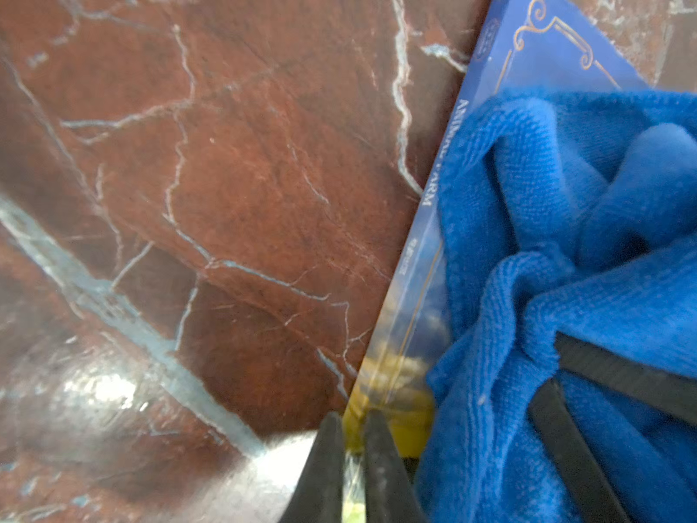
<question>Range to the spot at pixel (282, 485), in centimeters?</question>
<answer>The camera is 9.9 cm from the spot at pixel (282, 485).</answer>
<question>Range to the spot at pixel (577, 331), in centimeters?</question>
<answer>The camera is 7.6 cm from the spot at pixel (577, 331).</answer>
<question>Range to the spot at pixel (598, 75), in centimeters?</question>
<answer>The camera is 11.2 cm from the spot at pixel (598, 75).</answer>
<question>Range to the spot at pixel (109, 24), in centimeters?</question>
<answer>The camera is 6.8 cm from the spot at pixel (109, 24).</answer>
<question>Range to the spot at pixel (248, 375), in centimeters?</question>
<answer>The camera is 9.0 cm from the spot at pixel (248, 375).</answer>
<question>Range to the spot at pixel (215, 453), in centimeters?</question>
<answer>The camera is 9.0 cm from the spot at pixel (215, 453).</answer>
